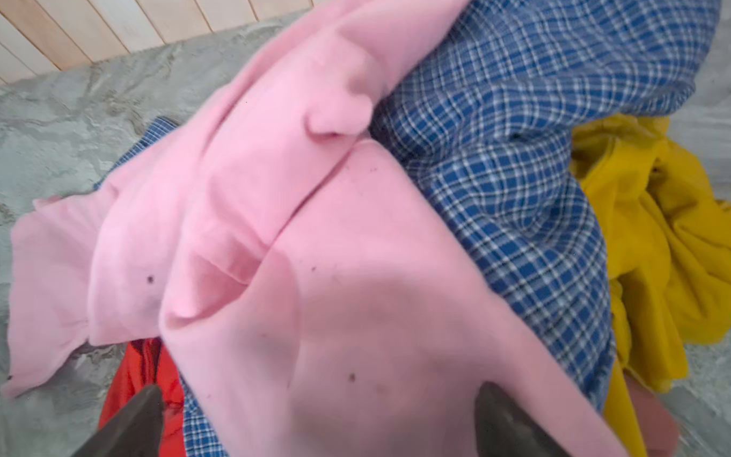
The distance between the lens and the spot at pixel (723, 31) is 0.294 m.
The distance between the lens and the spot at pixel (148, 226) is 0.169 m.
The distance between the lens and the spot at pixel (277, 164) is 0.115 m.
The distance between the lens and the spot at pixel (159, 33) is 0.452 m.
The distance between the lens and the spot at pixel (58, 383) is 0.292 m.
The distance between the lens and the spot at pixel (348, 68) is 0.121 m.
